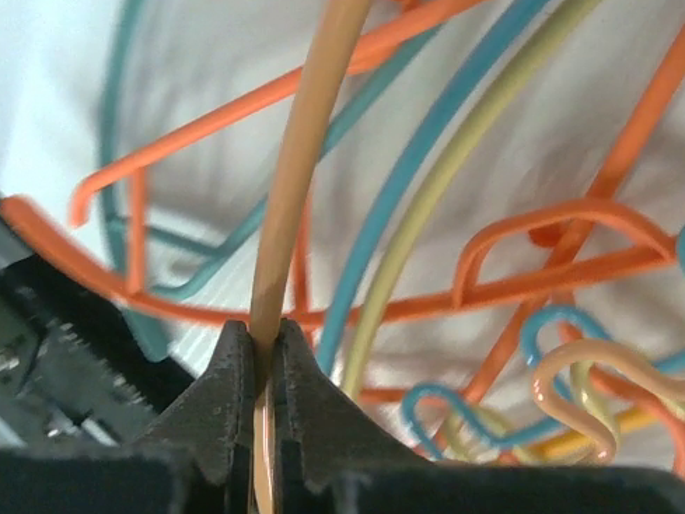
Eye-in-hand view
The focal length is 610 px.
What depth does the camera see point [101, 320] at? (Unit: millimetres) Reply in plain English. Maybe 327 mm.
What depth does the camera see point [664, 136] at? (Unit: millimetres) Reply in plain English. Maybe 187 mm.
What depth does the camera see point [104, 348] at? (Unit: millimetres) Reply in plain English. Maybe 324 mm.
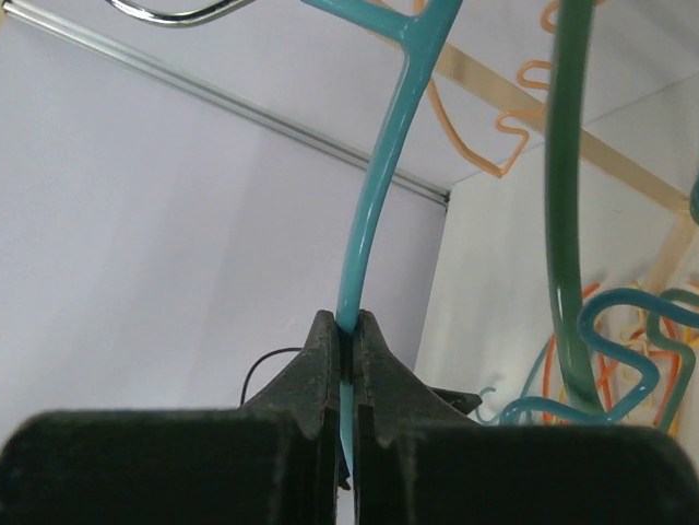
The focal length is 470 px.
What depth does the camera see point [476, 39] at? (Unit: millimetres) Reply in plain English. Maybe 666 mm.
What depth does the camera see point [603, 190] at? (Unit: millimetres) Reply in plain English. Maybe 704 mm.
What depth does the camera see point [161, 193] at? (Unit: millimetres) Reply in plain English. Maybe 922 mm.
